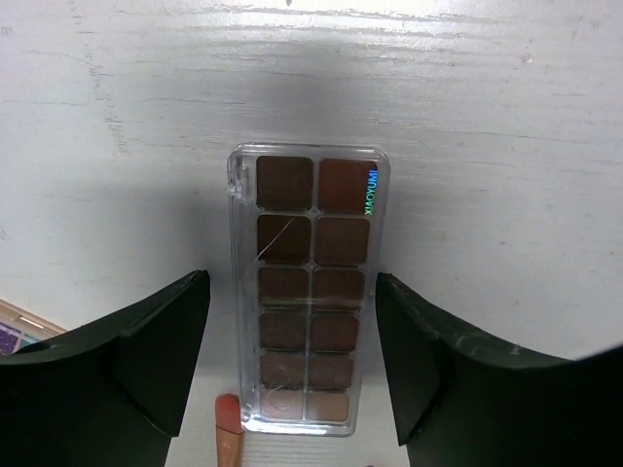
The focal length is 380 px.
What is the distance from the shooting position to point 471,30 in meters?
0.112

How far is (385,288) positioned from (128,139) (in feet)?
0.327

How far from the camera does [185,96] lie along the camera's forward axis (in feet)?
0.402

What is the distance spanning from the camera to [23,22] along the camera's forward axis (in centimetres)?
11.5

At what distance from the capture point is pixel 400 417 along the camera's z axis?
0.106 metres

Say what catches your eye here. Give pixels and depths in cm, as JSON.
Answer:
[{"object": "brown palette", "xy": [304, 322], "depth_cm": 15.4}]

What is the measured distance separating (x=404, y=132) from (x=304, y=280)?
6.4 cm

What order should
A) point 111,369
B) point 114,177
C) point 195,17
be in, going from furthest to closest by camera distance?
point 114,177
point 195,17
point 111,369

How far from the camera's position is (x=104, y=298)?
0.157m

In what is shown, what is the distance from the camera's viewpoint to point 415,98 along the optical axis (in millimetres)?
121

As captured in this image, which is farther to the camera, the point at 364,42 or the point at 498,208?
the point at 498,208

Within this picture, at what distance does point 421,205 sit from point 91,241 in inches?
4.88

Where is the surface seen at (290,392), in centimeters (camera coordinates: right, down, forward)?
(-0.6, 7.1, 17.3)

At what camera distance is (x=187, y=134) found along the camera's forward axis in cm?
12.8

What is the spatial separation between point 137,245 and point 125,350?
72mm

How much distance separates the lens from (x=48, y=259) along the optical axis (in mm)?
150

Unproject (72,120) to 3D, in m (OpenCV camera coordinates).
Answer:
(-0.077, -0.039, 0.127)

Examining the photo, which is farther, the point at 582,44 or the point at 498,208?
the point at 498,208
